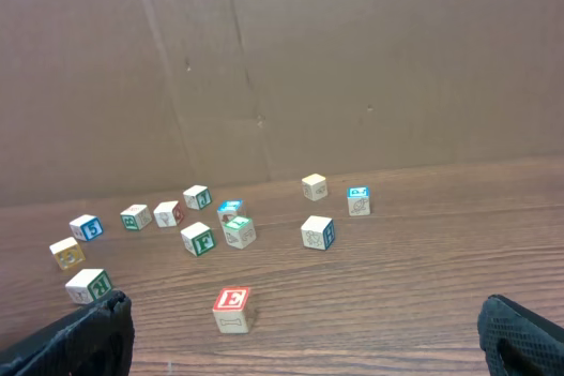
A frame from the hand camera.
Given the pale wooden cube @ [89, 285], is the green-faced cube @ [196, 234] left or right of it in the image?
=> Right
Moving 20 inches along the pointing direction, do the gripper's fingertips undershoot the pale wooden cube @ [89, 285]?
=> No
